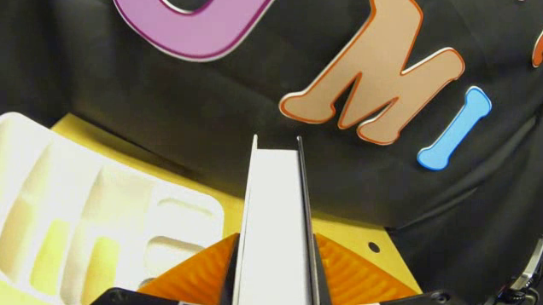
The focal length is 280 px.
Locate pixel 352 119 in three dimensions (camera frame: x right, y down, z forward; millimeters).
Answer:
(156, -70, 508)

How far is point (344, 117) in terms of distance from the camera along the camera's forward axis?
50.1cm

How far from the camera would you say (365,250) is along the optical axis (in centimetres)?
80.1

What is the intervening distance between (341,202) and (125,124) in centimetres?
58.9

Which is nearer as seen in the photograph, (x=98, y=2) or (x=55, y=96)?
(x=98, y=2)

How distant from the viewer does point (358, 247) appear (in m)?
0.790

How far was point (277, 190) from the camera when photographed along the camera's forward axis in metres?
0.159

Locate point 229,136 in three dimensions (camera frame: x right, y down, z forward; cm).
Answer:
(-8.2, -3.4, 52.7)

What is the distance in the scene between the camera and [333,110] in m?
0.481

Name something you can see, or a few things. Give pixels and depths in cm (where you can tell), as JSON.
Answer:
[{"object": "cable", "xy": [531, 301]}, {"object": "white bookshelf", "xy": [75, 213]}, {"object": "book", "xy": [272, 204], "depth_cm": 14.8}]

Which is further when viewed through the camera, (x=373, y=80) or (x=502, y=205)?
(x=502, y=205)

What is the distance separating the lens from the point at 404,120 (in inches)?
20.97

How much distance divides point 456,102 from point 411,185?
0.316 meters

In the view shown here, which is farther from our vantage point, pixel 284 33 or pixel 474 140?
pixel 474 140

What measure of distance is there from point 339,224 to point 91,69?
0.818 metres

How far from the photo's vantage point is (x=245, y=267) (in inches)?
4.35

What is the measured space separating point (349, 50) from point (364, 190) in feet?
1.497

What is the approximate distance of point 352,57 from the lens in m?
0.397
